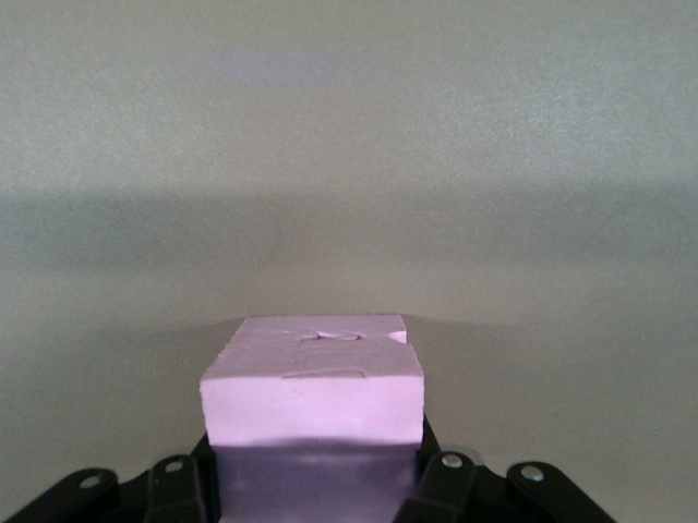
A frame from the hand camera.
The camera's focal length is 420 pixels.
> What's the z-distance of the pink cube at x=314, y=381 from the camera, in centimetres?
11.0 centimetres.
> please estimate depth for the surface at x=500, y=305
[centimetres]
17.4 centimetres.
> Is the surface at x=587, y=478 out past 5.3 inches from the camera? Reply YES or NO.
YES.
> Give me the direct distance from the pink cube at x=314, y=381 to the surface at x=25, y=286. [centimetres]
14.0 centimetres.
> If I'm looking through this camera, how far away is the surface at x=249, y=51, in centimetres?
15.4 centimetres.
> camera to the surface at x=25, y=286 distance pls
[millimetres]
171 millimetres.
